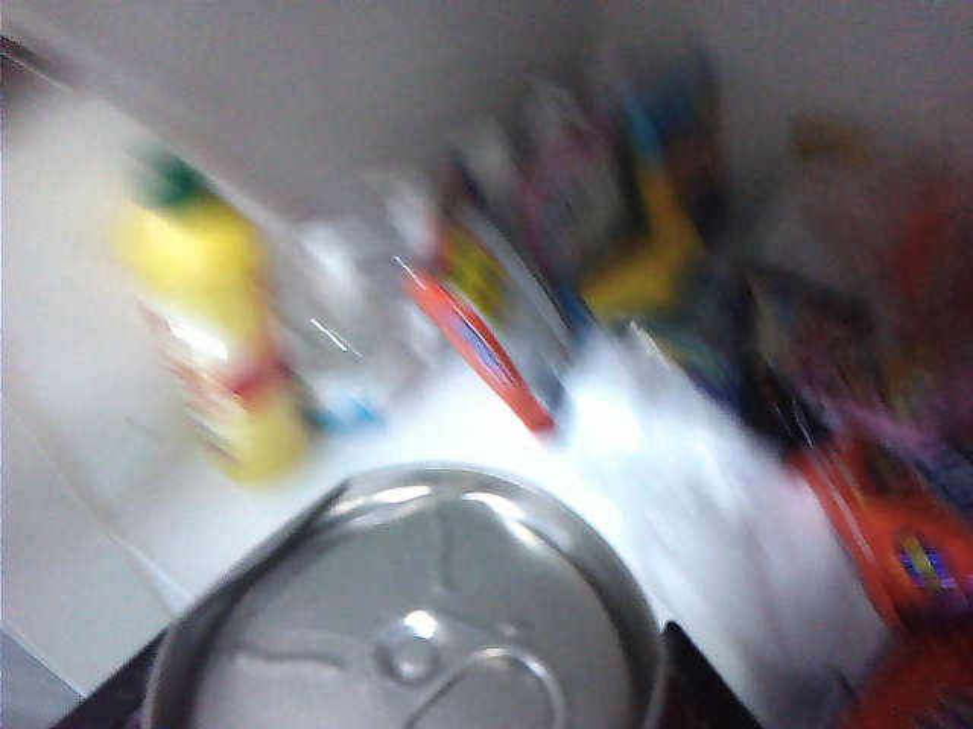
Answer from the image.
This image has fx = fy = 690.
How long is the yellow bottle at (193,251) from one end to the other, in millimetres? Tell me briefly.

The estimated length of the yellow bottle at (193,251) is 200 mm.

